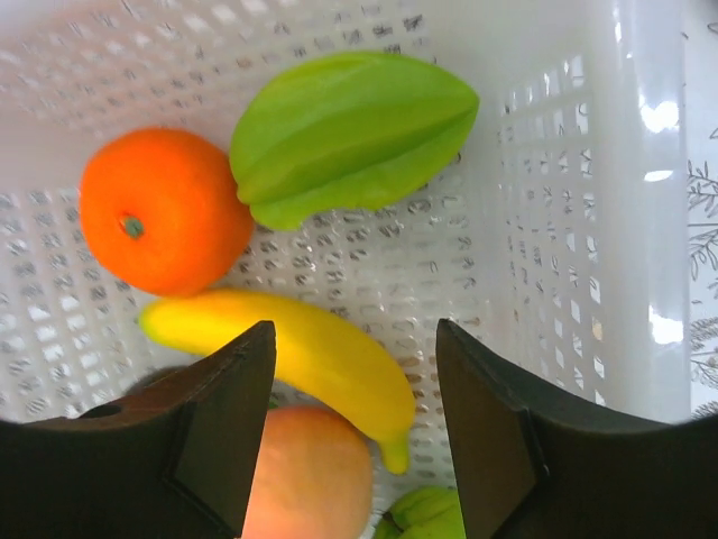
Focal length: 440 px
Question: In which horizontal direction in the image should the gripper be moved to increase its clearance from the banana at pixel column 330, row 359?
A. left B. right
Answer: B. right

Question: Seen in this image, does the gripper lie left or right of the round orange at pixel column 165, row 221?
A. left B. right
Answer: B. right

Question: In the image, going from the round orange at pixel column 165, row 221 to the banana, is the direction up or down?
A. down B. up
Answer: A. down

Question: With a forward move of 9 centimeters, do the fingertips end up short of where they'd be level with the round orange at pixel column 165, row 221?
A. No B. Yes
Answer: A. No

